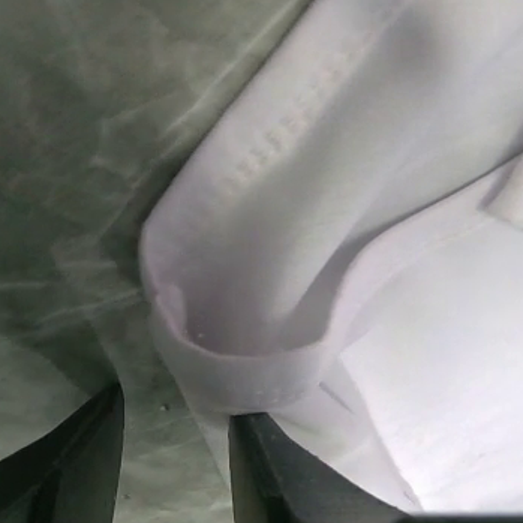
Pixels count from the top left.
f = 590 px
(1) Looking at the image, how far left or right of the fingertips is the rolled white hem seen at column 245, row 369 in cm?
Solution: right 1.7 cm
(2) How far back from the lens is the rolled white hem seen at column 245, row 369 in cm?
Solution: approximately 13.4 cm
